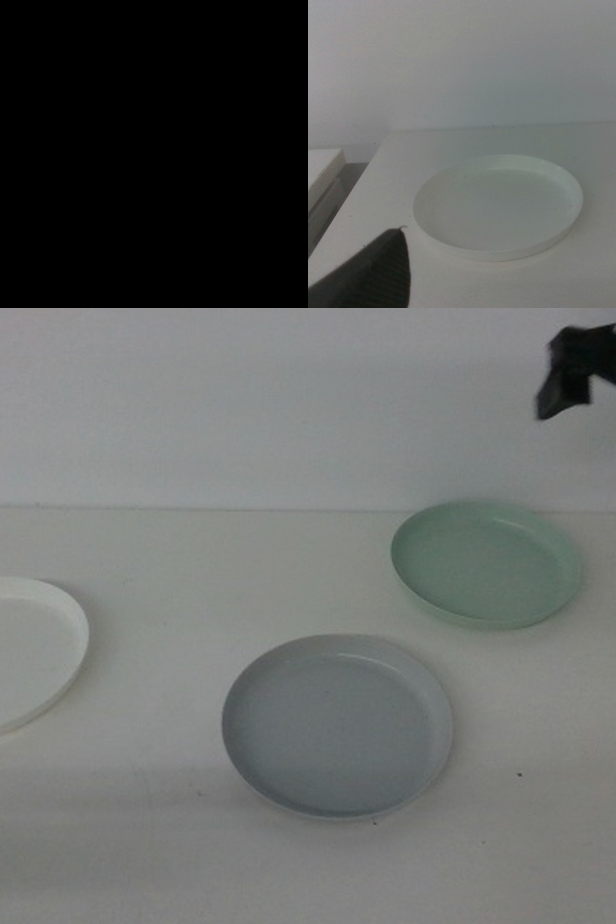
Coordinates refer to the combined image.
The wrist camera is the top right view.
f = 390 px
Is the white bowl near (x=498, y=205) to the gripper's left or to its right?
left
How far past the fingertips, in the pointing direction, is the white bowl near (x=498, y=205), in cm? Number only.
28.2
